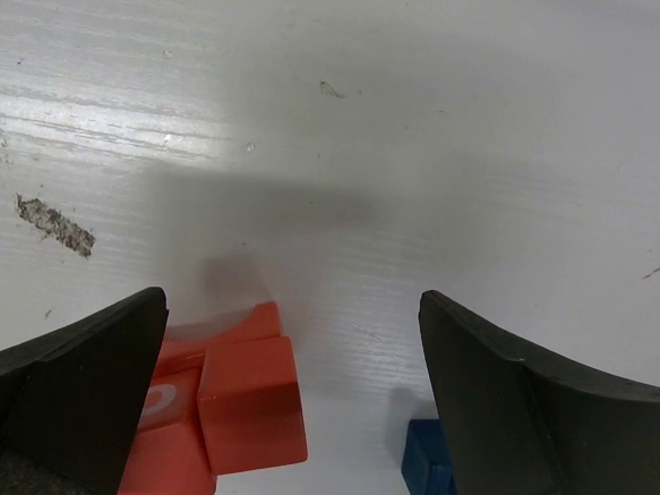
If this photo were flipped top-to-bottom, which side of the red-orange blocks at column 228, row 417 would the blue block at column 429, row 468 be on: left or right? right
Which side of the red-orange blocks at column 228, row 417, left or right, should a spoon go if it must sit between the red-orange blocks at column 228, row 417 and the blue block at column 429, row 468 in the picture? right
